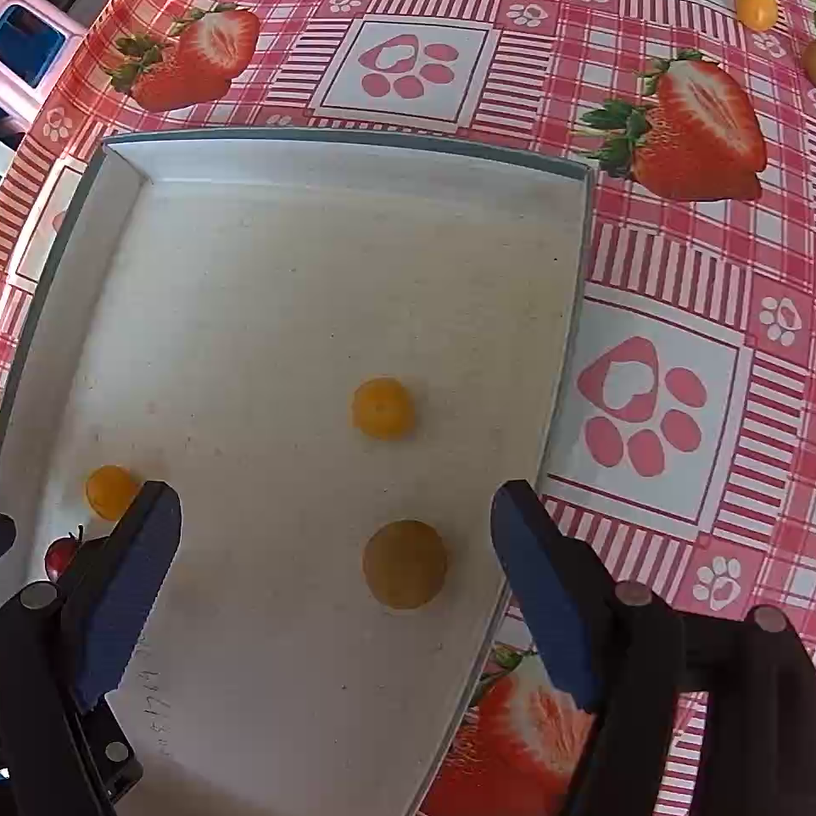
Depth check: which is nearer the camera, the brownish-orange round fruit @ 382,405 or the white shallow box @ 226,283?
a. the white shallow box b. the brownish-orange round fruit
b.

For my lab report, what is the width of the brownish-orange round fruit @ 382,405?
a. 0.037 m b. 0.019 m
b.

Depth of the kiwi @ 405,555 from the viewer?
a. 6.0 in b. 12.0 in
a.

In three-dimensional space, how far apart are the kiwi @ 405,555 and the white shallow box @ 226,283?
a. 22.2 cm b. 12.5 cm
b.

